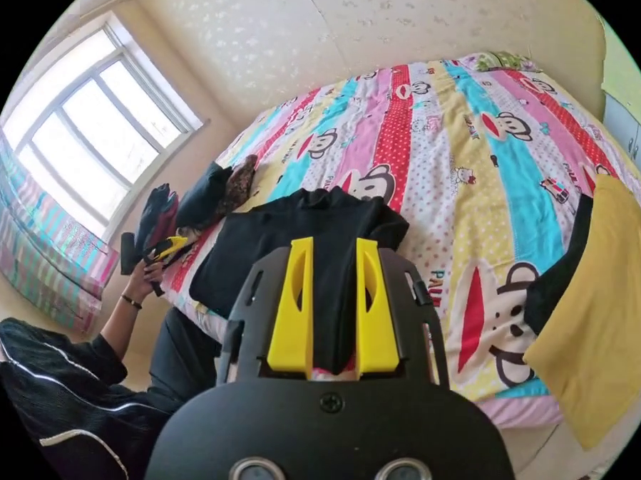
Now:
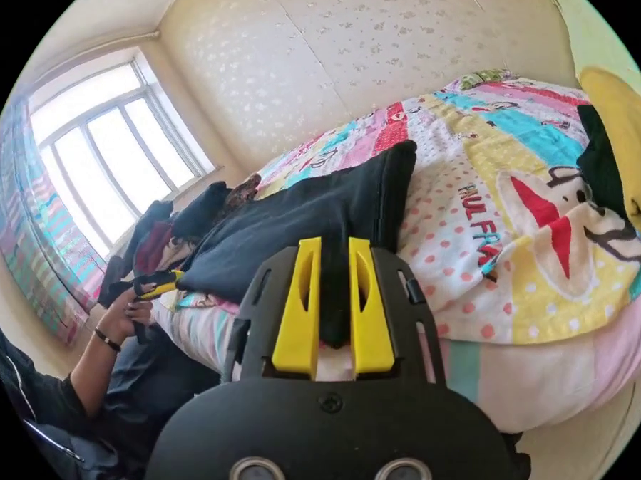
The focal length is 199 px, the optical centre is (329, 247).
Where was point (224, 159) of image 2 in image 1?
[211, 111]
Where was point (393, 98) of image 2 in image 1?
[399, 58]
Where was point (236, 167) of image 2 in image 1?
[223, 118]
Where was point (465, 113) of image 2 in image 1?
[474, 127]
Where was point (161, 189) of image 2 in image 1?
[148, 154]
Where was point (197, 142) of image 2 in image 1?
[181, 98]
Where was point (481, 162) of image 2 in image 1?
[462, 235]
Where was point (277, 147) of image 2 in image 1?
[268, 99]
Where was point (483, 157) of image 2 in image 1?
[467, 226]
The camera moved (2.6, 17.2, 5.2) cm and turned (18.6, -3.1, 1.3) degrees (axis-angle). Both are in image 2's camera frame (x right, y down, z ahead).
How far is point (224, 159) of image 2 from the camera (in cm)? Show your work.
Same point in image 1: (211, 111)
Lens distortion: too large to triangulate
Depth by eye ~ 165.8 cm
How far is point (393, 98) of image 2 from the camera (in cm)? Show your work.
Same point in image 1: (399, 58)
Lens distortion: too large to triangulate
Depth by eye ~ 104.7 cm
